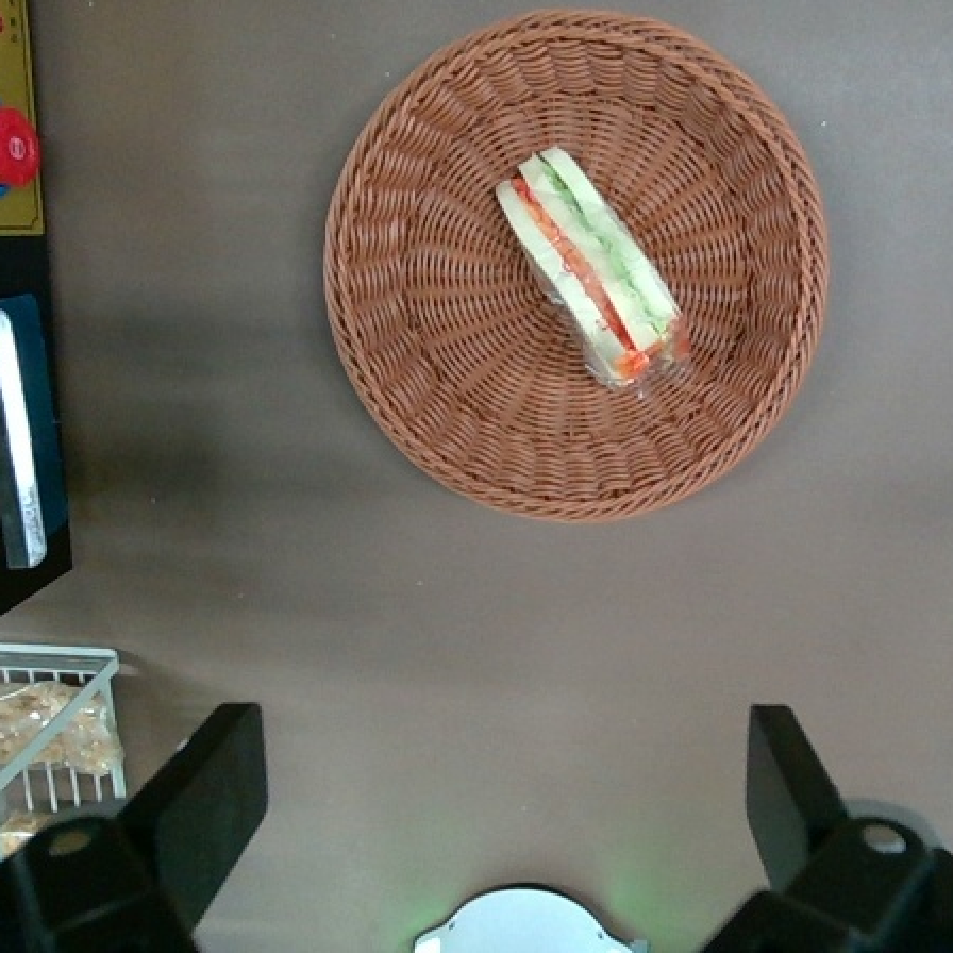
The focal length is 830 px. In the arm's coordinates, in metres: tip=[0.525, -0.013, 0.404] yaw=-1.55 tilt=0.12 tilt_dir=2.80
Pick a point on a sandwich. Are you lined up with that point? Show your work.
Sandwich: pixel (594, 271)
Going straight down, the gripper lands at: (577, 367)
Offset right in the image: about 0.012 m
Offset up in the image: about 0.068 m
Image right, in the arm's axes = (cos(yaw), sin(yaw)) = (cos(-1.55), sin(-1.55)) = (0.021, -1.000)
Image up, in the arm's axes = (-sin(yaw), cos(yaw)) = (1.000, 0.021)
Move = offset right * image right + offset up * image up = 0.012 * (0.021, -1.000) + 0.068 * (1.000, 0.021) = (0.068, -0.011) m
Goal = tip + move = (0.525, -0.013) + (0.068, -0.011) = (0.593, -0.024) m
Length of the move = sqrt(0.068^2 + (-0.011)^2) = 0.069 m
Lined up (within 0.02 m)? 0.069 >= 0.02, so no
